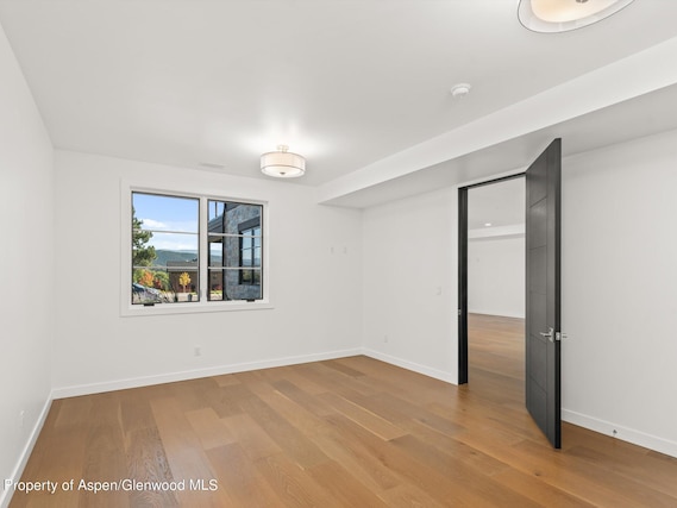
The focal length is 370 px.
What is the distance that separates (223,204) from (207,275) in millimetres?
1025

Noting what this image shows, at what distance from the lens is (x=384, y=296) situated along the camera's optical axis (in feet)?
18.9

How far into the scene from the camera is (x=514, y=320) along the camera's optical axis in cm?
1039

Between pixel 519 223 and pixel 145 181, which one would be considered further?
pixel 519 223

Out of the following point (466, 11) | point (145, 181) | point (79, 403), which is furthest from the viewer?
point (145, 181)

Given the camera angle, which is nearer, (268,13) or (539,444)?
(268,13)

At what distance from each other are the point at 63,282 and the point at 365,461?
366 centimetres

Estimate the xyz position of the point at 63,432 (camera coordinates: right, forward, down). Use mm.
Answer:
(-2349, 3154, 1524)

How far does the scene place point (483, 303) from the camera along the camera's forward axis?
12095 millimetres

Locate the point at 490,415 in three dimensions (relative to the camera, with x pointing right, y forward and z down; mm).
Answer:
(1444, 3525, 1536)

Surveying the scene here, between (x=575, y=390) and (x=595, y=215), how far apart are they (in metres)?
1.58

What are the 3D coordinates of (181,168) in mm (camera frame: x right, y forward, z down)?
(-2009, 4728, -1096)

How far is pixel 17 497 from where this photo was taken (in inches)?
89.0

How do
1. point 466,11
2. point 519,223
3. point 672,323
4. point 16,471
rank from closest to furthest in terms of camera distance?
1. point 466,11
2. point 16,471
3. point 672,323
4. point 519,223

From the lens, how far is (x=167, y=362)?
4571mm

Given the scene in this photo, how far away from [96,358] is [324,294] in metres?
3.05

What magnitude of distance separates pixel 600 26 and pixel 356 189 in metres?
3.12

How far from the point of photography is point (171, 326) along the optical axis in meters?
4.62

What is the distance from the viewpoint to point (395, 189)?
484cm

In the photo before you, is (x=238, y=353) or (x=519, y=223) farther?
(x=519, y=223)

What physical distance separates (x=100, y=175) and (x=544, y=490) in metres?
5.04

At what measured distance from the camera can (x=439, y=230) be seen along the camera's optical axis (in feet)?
15.9

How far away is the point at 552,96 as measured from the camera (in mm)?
2678
